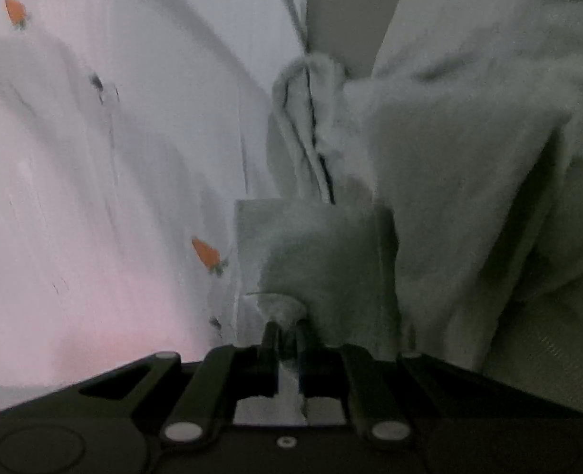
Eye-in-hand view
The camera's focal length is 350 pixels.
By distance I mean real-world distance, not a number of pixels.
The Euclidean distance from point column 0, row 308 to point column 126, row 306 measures 228 millimetres.
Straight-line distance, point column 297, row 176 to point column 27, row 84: 382 millimetres.
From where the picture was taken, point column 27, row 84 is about 325 millimetres away.
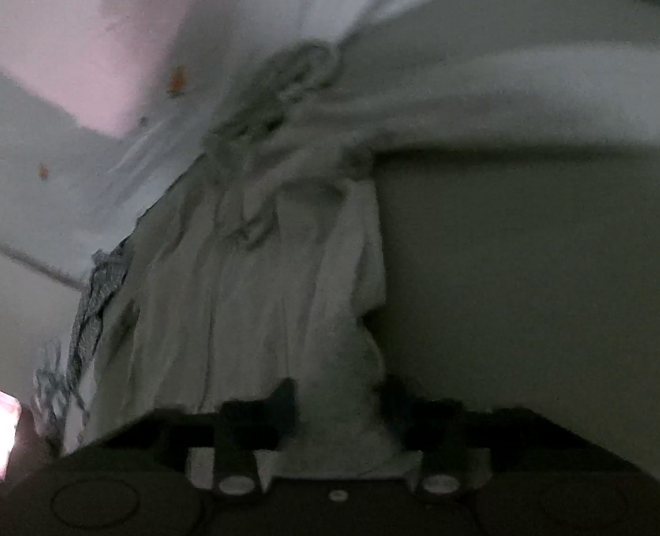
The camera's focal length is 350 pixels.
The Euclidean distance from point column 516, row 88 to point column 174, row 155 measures 642 millimetres.
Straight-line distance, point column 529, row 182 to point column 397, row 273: 93 millimetres.
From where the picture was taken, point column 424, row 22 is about 380 millimetres away.
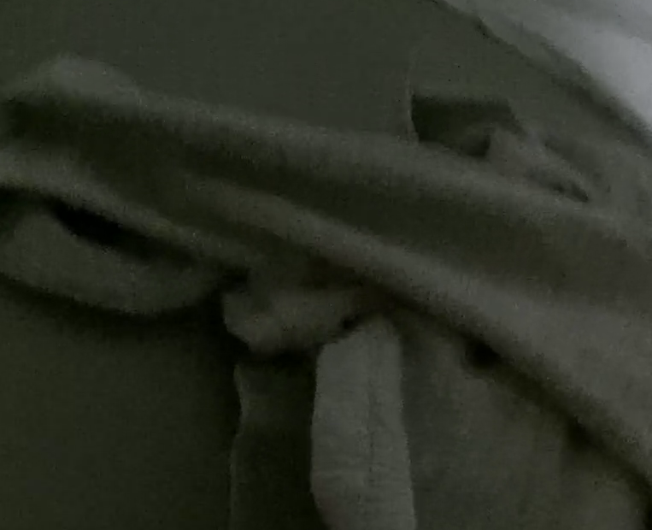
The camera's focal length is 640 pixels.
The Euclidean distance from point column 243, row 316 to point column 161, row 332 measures 35 millimetres.
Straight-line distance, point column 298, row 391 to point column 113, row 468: 59 millimetres.
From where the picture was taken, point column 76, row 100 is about 178 millimetres away.
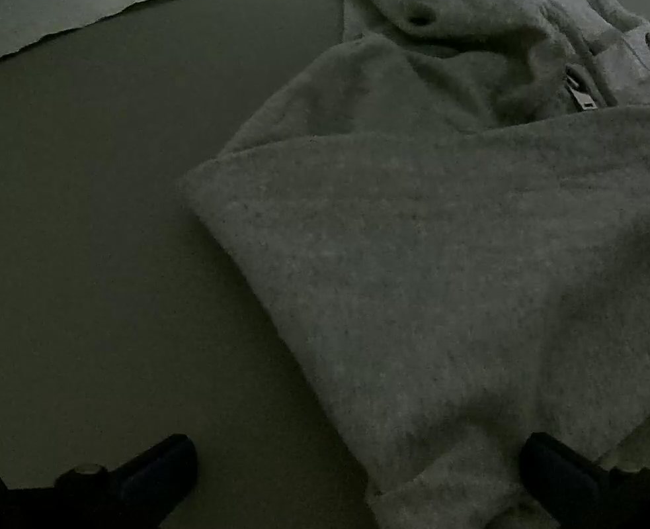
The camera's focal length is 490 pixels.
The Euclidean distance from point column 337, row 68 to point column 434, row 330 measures 120 millimetres.
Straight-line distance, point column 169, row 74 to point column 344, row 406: 221 millimetres.
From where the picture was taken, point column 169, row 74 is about 263 millimetres away.
